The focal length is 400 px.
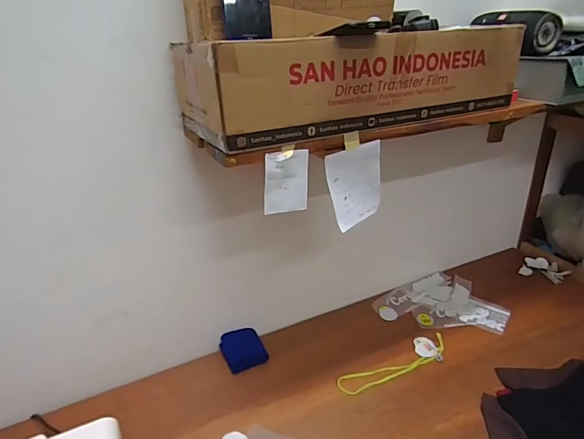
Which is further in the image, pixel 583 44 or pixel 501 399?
pixel 501 399

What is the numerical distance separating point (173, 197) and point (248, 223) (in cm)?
22.1

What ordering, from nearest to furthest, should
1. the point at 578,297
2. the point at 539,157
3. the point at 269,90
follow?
the point at 269,90 < the point at 578,297 < the point at 539,157

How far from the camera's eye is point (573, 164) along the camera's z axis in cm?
146.5

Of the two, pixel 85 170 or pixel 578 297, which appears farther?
pixel 578 297

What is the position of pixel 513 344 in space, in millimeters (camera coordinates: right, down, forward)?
(629, 355, 1132)

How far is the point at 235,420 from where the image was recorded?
3.097 ft

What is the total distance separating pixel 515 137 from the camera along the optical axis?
1.390 meters

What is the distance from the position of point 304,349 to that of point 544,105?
843mm

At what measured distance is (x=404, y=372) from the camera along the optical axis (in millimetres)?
1060

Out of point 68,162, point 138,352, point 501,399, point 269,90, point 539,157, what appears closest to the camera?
point 269,90

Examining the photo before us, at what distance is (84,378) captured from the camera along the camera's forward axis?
1.010 m

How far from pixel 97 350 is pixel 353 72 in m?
0.895

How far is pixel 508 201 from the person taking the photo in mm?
1512

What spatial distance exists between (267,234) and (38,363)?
63.8cm

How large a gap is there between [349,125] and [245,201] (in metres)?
0.507

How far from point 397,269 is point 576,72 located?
0.801 m

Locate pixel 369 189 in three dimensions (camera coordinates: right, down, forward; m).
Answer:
(0.146, -0.056, 0.752)

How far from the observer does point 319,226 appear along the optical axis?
1.169 meters

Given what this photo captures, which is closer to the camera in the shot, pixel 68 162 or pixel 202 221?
pixel 68 162

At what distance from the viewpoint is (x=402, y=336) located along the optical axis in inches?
46.37

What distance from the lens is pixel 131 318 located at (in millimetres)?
1040

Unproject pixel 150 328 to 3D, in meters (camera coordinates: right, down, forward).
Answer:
(-0.382, 0.293, 1.075)
